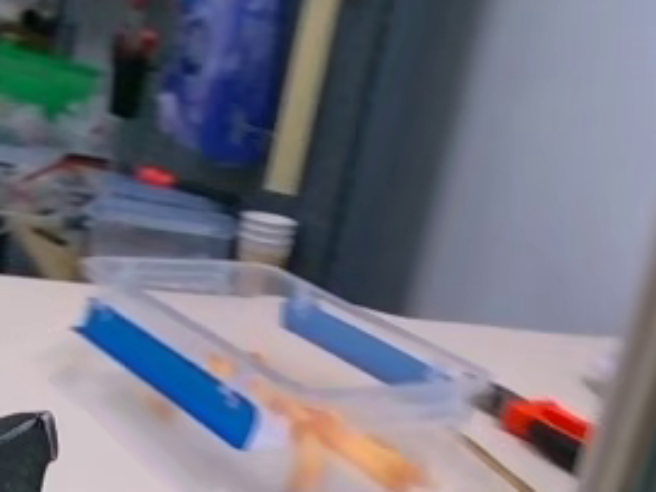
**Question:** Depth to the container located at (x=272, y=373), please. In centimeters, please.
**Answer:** 41.0

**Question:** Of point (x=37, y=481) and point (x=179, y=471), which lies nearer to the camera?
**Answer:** point (x=37, y=481)

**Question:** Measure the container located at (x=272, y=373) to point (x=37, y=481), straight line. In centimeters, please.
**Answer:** 31.5

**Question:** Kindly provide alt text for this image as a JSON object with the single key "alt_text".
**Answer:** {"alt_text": "A transparent plastic container with blue clips on a white work table, with a cluttered area behind it."}

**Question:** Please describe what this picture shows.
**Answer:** The picture shows a slightly blurred view of a white table bearing a clear plastic container with blue side clips and some orange-tan pieces, with assorted items in the background.

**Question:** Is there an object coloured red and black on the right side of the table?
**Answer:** Yes, a red and black object lies on the right side of the table.

